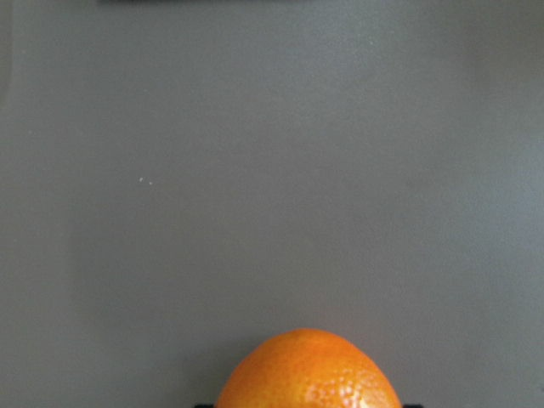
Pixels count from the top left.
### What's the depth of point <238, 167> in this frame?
189 millimetres

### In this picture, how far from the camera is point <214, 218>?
187 millimetres

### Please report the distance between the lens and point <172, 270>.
186 millimetres

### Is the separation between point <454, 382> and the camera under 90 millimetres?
no

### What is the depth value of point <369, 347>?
178 millimetres

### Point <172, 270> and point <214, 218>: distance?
32 millimetres

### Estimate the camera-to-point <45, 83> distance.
198 millimetres

